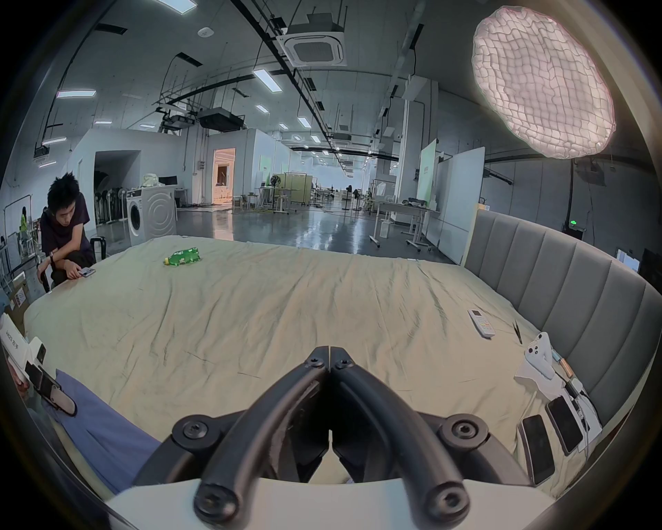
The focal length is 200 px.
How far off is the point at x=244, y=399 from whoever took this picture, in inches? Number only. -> 9.6
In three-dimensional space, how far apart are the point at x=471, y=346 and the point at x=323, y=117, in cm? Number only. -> 854.8
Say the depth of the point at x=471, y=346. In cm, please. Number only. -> 39.4
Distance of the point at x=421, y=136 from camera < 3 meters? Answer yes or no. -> no
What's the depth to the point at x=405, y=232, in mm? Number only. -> 4560
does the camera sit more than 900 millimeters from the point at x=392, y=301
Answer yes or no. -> no
